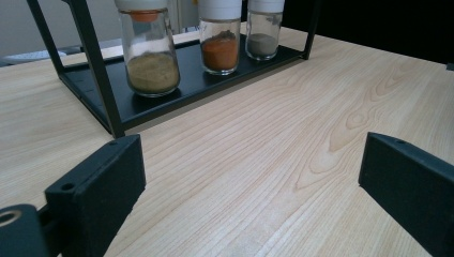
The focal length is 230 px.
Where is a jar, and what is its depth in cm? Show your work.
Pixel: (147, 40)
Opposite edges: (124, 50), (172, 43)
Size in pixels = √((172 - 124)² + (50 - 43)²) = 49 px
True size ≈ 6.0 cm
Distance = focal length × true size / size in pixels = 230 × 6.0 / 49 = 28.2 cm
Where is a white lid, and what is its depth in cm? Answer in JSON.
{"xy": [217, 11], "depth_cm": 33.5}
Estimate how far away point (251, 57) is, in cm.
46.4
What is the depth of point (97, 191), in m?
0.065
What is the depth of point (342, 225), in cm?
18.4
